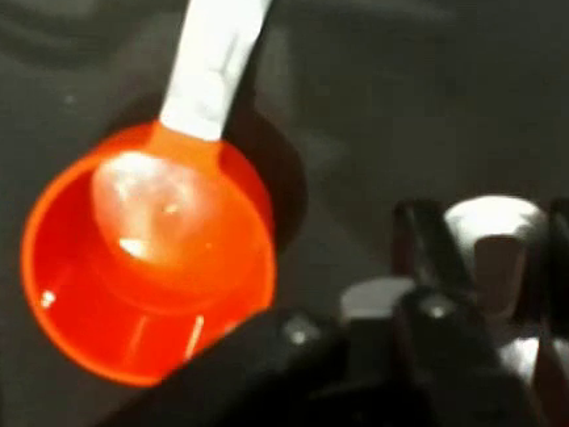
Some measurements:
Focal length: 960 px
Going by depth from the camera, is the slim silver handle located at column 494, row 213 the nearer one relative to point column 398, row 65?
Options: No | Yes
Yes
